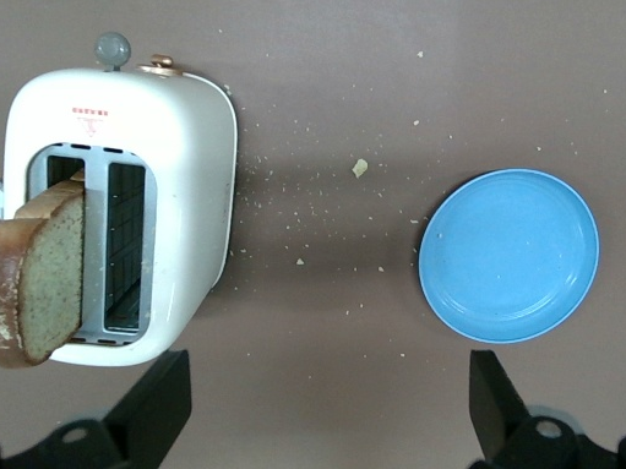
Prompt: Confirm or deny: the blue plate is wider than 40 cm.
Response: No

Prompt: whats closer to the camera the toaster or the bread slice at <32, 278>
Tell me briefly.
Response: Closer: the bread slice

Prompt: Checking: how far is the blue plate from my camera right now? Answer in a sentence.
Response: The camera is 53.0 cm from the blue plate.

